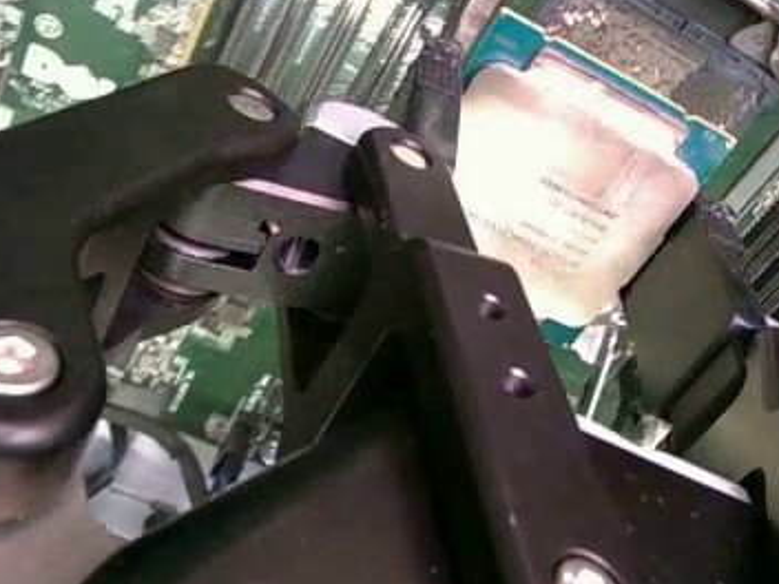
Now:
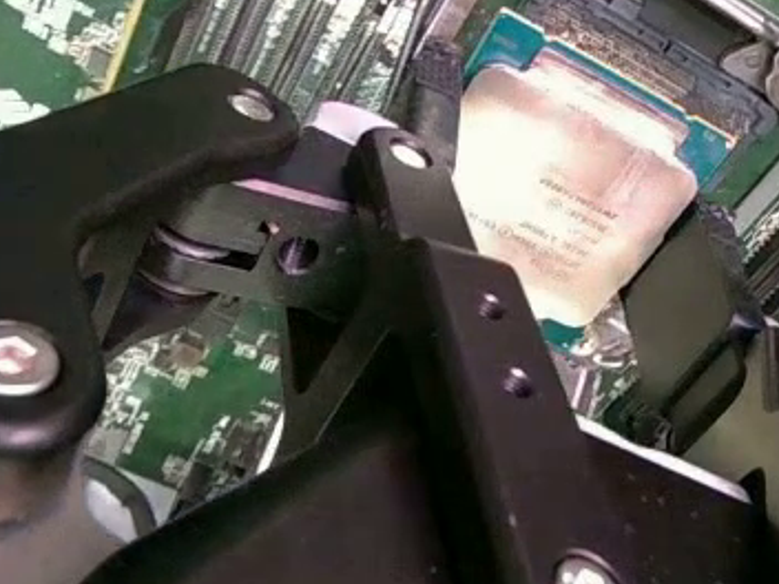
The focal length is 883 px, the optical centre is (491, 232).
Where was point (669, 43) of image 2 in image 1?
[684, 22]
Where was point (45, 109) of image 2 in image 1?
[111, 85]
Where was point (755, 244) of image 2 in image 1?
[761, 209]
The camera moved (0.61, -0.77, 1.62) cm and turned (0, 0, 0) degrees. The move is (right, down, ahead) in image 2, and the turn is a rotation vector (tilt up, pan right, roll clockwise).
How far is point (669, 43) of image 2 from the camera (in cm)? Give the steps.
Match in image 1: (684, 22)
Lens distortion: small
Without the rotation = (684, 22) rotated by (0, 0, 0) degrees = (684, 22)
Parallax in y = 22 - 43 = -21 px
Pixels from centre = 22 - 232 = -210 px
Depth = (focal length · move down - pixels from centre · move ahead) / parallax = (883 · (-0.77) - (-210) · 1.62) / (-21) = (-679.91 - (-340.2)) / (-21) = -339.71 / (-21) = 16.2 cm
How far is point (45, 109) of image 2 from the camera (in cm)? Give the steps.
Match in image 1: (111, 85)
Lens distortion: small
Without the rotation = (111, 85) rotated by (0, 0, 0) degrees = (111, 85)
Parallax in x = 111 - 45 = 66 px
Pixels from centre = 111 - 491 = -380 px
Depth = (focal length · move right - pixels from centre · move ahead) / parallax = (883 · 0.61 - (-380) · 1.62) / 66 = (538.63 - (-615.6)) / 66 = 1154.23 / 66 = 17.5 cm
